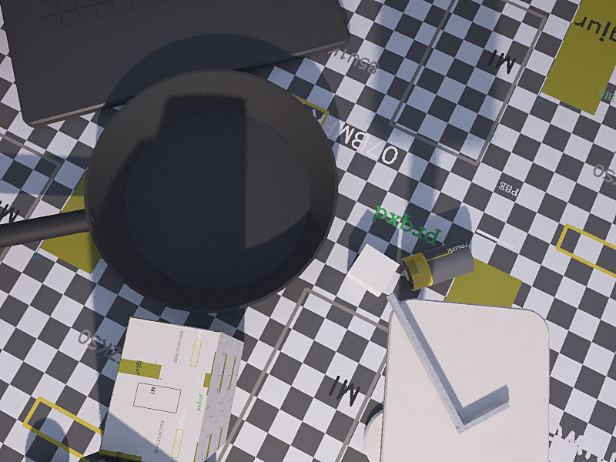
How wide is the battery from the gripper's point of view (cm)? 3.1
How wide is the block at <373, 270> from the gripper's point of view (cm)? 3.5
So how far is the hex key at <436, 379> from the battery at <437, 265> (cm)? 25.0
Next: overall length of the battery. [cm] 6.5
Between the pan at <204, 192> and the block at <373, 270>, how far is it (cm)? 18.7
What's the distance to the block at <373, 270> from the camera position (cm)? 57.8
